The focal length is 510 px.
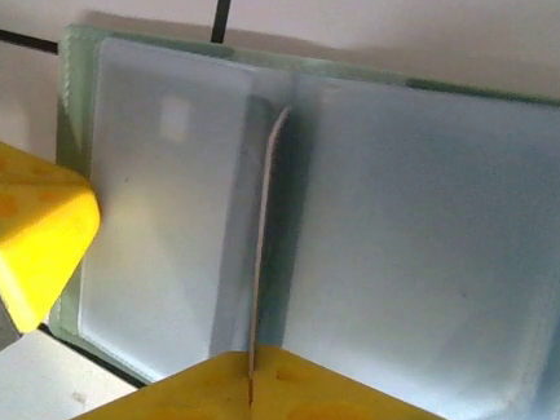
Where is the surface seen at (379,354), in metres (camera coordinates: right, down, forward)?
(0.022, 0.032, 0.117)

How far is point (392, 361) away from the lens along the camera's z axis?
116mm

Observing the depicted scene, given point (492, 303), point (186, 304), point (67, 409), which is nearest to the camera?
point (492, 303)

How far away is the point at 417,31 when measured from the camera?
113mm

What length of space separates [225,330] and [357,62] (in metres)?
0.075

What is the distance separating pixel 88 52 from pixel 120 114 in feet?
0.086

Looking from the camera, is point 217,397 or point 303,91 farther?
point 303,91

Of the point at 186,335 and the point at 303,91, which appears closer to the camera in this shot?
the point at 303,91

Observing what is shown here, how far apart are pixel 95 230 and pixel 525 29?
11.9 cm

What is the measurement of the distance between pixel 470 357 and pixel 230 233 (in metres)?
0.060

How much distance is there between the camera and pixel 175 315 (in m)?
0.141

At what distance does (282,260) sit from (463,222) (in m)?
0.042

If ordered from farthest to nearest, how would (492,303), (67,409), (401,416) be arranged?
(67,409)
(492,303)
(401,416)

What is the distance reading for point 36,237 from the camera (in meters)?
0.122

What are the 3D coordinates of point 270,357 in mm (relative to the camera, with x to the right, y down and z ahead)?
(-2, 24, 86)

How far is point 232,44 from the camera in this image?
131 mm

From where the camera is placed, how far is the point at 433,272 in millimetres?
109

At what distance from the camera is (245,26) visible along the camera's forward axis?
0.129 m

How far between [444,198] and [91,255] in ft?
0.340

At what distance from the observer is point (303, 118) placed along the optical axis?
11.6 cm

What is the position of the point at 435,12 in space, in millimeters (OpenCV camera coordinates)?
(33, -42, 110)

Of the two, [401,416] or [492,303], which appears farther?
[492,303]

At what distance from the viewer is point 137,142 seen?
13.7 centimetres
